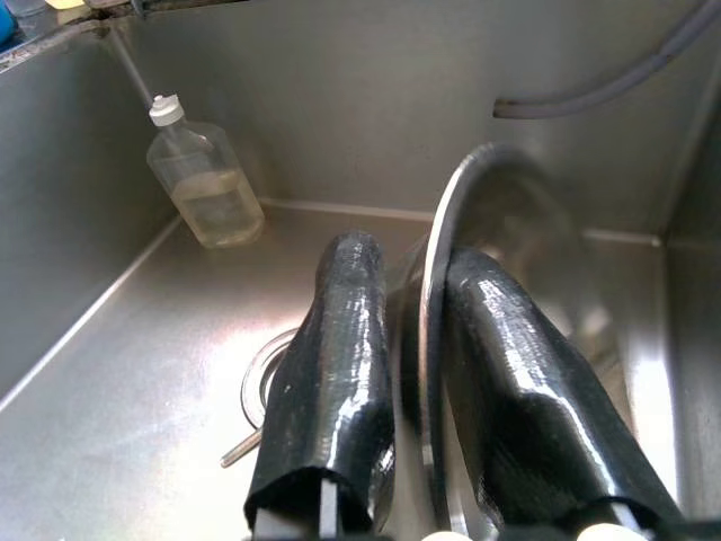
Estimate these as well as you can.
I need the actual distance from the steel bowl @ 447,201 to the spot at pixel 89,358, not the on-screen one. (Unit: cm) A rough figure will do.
The distance is about 45cm.
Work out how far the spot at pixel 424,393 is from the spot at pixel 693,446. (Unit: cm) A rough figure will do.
Looks like 26cm.
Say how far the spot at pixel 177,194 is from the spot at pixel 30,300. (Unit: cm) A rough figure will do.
About 16cm.
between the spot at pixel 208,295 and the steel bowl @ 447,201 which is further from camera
My answer is the spot at pixel 208,295.
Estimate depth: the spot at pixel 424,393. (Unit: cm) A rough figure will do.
8cm, roughly.
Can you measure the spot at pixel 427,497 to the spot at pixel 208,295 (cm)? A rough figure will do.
Estimated: 43cm.
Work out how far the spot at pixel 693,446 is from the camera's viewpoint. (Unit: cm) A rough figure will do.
The camera is 25cm from the spot at pixel 693,446.
